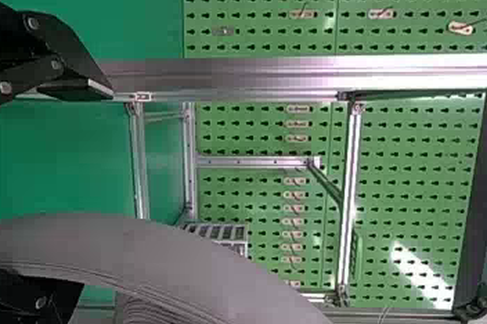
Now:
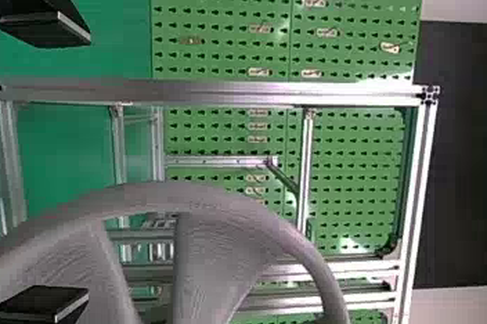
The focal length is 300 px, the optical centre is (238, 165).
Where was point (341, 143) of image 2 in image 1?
[395, 142]
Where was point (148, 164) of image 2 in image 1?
[179, 163]
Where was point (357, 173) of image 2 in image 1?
[416, 178]
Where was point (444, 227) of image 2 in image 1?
out of view
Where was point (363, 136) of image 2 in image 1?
[423, 134]
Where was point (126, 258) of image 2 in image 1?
hidden
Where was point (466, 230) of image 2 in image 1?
out of view
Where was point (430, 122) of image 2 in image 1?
out of view
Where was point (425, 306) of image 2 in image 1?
out of view
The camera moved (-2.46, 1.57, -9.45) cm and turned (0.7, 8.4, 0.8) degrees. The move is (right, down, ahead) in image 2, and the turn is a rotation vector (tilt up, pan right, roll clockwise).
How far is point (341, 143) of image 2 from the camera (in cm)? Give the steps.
Same point in image 1: (395, 142)
Lens distortion: small
With the camera's turn undone = (395, 142) rotated by (-0.7, -8.4, -0.8) degrees = (342, 145)
Shift in y = 145 - 143 = 2 px, too small to triangulate
Depth ≈ 117.8 cm
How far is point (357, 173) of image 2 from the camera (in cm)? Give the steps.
Same point in image 1: (416, 178)
Lens distortion: small
With the camera's turn undone = (416, 178) rotated by (-0.7, -8.4, -0.8) degrees = (361, 179)
Shift in y = 179 - 173 = 6 px, too small to triangulate
Depth ≈ 120.7 cm
